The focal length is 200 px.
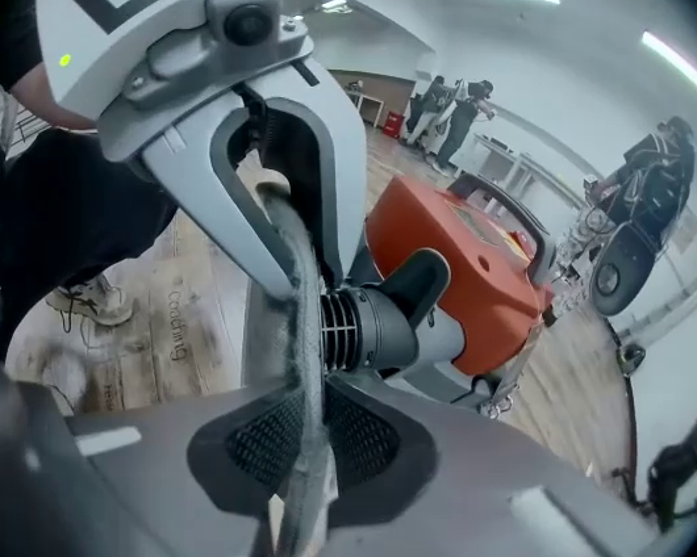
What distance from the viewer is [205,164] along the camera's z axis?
0.082m

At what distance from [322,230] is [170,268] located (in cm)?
63.9

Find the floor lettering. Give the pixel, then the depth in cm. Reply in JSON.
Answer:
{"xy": [175, 325], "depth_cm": 38.4}

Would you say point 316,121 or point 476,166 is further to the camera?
point 476,166

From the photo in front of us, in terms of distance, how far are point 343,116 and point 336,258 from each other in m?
0.088

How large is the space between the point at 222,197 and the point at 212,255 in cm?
59.7

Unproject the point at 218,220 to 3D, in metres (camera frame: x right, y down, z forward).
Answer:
(-0.067, -0.032, 0.089)

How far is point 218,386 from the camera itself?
0.346m

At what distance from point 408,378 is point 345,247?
11.5 cm

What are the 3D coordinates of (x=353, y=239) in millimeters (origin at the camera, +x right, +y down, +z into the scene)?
(3, -23, 117)

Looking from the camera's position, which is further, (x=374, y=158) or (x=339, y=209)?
(x=374, y=158)

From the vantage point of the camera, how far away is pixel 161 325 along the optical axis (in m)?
0.367

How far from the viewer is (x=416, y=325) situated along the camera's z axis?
0.138m

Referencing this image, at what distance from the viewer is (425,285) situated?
13.0 centimetres

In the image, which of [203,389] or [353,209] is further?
[203,389]

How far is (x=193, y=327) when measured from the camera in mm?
400

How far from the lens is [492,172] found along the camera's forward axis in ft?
10.247

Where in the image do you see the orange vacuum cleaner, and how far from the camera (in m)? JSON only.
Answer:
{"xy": [464, 255], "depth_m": 0.138}

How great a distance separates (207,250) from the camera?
1.833ft
